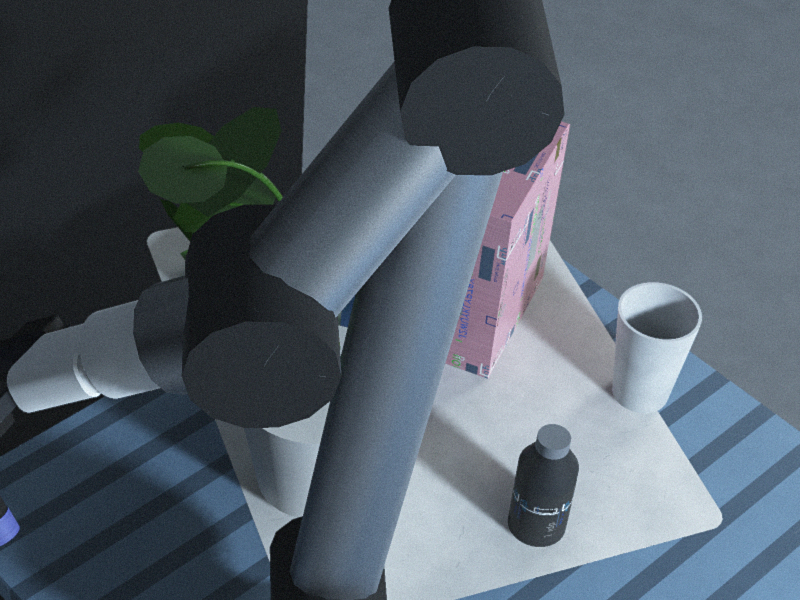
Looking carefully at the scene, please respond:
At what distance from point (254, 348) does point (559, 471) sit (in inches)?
22.33

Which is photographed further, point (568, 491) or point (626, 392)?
point (626, 392)

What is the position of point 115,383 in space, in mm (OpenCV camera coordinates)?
(-177, 52, 1039)

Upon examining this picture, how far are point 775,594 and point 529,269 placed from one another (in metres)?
0.406

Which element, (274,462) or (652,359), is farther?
(652,359)

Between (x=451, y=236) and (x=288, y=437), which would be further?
(x=288, y=437)

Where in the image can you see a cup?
(647,357)

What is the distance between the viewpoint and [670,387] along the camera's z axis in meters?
1.636

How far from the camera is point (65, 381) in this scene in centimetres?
104.4

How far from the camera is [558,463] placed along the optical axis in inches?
57.57

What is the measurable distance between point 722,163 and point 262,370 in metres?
2.328

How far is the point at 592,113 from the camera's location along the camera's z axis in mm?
3257

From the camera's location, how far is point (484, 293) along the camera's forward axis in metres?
1.597

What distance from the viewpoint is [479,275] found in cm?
158.5

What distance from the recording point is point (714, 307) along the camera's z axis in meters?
2.888

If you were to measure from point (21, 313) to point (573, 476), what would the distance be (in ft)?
2.471

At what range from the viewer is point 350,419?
1148mm

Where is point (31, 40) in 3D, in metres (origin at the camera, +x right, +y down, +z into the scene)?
(-0.375, -0.264, 1.696)
